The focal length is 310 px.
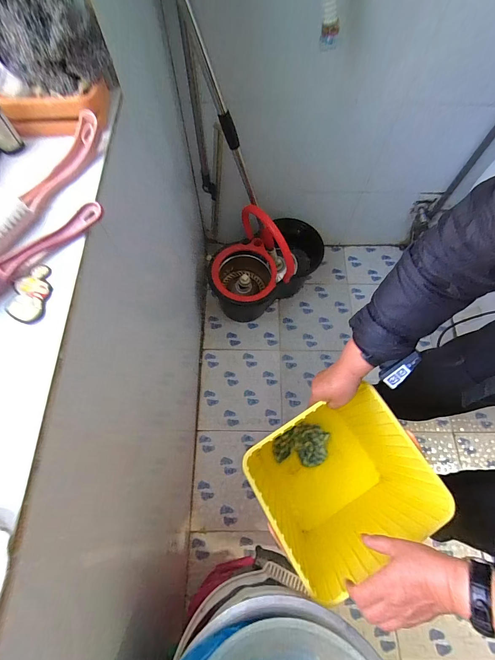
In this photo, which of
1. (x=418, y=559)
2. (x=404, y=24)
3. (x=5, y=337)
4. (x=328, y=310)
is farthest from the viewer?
(x=328, y=310)

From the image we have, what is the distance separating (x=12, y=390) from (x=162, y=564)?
91.0cm

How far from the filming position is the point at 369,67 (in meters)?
0.81

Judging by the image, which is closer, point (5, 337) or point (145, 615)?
point (5, 337)

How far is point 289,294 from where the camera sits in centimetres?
135.3

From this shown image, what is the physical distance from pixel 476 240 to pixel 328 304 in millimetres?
1053

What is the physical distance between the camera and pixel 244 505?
1.01 meters

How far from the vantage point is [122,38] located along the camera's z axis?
0.75m

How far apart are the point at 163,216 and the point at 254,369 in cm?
70.4

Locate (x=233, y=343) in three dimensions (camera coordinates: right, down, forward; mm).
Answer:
(-56, 56, 1243)

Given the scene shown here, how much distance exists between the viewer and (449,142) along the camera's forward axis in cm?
106.6

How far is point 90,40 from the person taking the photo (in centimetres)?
36.4

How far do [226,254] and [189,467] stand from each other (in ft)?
2.56

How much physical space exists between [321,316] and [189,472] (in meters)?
0.81

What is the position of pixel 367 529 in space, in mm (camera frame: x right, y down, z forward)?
(219, 363, 556)

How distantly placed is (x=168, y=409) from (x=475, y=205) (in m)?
1.06

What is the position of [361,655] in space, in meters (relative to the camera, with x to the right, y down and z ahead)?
(0.141, 0.406, 0.380)

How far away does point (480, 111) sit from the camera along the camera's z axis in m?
0.98

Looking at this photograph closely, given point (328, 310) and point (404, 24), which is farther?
point (328, 310)

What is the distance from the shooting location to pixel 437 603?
0.35 metres

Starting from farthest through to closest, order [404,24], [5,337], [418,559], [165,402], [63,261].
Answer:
[165,402], [404,24], [418,559], [63,261], [5,337]

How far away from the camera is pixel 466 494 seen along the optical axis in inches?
29.86
